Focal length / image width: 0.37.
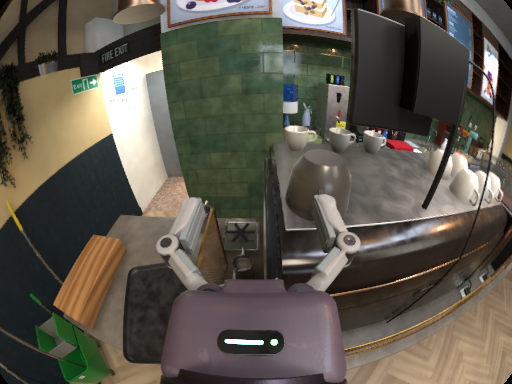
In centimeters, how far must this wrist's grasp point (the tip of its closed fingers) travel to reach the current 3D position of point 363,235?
20.8

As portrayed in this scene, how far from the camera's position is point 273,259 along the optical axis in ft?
0.706

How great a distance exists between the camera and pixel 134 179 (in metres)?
2.133

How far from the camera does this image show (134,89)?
1.902 m

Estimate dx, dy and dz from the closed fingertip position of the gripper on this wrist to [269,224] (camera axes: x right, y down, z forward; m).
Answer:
(0.018, 0.038, 0.145)

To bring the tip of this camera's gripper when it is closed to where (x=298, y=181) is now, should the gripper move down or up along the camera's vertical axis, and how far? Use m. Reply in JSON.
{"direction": "up", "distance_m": 0.023}

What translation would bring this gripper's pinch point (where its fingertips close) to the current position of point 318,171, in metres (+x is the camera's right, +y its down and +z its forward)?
(0.081, -0.035, 0.119)

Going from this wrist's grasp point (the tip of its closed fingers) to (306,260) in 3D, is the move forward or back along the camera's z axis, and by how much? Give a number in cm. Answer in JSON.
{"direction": "forward", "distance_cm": 10.9}

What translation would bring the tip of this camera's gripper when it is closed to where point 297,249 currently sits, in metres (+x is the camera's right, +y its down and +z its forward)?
(0.054, 0.068, 0.118)

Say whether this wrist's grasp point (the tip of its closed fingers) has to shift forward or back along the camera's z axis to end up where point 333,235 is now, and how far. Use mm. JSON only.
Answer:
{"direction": "back", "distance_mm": 33}

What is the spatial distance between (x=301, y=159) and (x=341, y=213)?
0.100 m

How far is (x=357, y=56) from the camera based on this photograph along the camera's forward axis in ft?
0.557

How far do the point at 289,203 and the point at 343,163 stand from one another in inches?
3.98

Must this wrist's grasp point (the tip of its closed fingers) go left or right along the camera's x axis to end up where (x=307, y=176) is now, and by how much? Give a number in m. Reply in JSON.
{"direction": "right", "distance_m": 0.068}

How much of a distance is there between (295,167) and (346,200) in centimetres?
9.1

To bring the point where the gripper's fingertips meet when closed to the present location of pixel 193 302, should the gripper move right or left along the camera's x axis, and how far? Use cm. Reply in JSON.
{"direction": "left", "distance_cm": 2.1}

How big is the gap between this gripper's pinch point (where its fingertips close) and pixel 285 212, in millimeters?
170

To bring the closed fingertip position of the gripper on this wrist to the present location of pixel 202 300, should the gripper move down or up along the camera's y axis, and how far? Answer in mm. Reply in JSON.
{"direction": "down", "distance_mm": 27}

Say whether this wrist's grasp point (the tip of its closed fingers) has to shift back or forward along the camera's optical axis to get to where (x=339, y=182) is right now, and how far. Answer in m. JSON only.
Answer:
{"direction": "forward", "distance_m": 0.116}

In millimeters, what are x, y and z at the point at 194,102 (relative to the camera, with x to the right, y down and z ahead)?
(-425, -619, 1162)
